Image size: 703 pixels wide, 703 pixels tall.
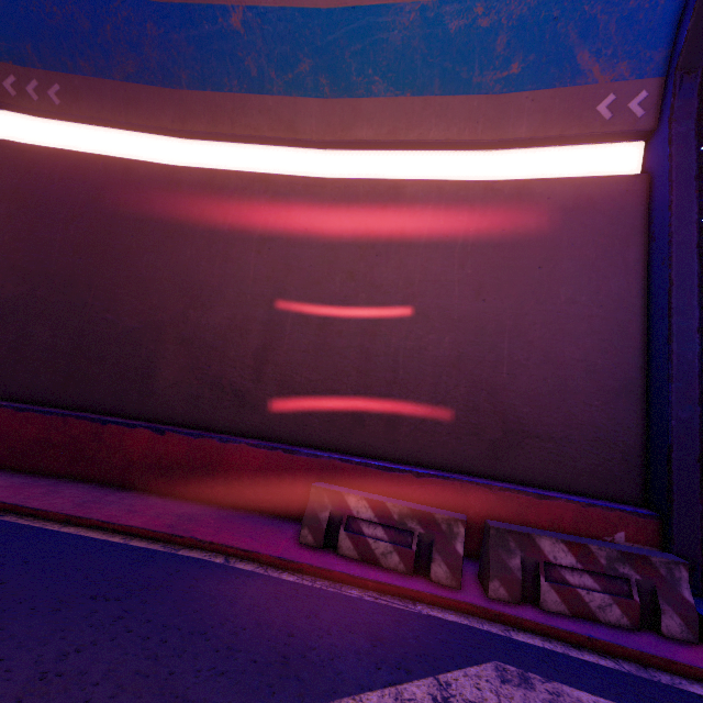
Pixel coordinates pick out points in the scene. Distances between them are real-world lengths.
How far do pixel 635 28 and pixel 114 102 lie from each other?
37.0 feet

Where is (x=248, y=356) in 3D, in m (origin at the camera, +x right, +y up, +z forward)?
(-2.32, -0.11, 7.94)

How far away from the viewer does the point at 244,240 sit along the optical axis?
8.44 meters

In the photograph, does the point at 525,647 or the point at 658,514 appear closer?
the point at 525,647

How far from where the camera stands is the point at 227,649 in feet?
10.7

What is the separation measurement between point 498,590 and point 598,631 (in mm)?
1142

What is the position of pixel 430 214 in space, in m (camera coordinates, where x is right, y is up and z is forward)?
(1.77, 3.09, 7.93)

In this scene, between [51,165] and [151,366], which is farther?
[51,165]

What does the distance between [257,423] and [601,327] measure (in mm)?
7168

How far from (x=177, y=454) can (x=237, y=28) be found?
9.30 meters

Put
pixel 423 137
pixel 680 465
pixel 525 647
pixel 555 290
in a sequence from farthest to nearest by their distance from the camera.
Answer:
pixel 423 137, pixel 555 290, pixel 680 465, pixel 525 647

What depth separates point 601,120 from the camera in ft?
23.1

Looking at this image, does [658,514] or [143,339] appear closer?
[658,514]

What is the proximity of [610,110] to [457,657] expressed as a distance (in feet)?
31.2

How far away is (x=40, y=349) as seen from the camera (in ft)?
26.6

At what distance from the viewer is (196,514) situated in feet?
20.3

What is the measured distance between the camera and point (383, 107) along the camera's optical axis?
7965 millimetres

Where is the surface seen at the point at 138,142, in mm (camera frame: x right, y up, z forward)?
(-5603, 5516, 9266)

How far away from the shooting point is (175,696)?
270cm

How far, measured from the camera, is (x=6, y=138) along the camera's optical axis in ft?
30.3

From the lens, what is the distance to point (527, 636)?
13.7ft

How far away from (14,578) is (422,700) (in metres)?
4.43

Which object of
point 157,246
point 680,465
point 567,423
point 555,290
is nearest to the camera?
point 680,465
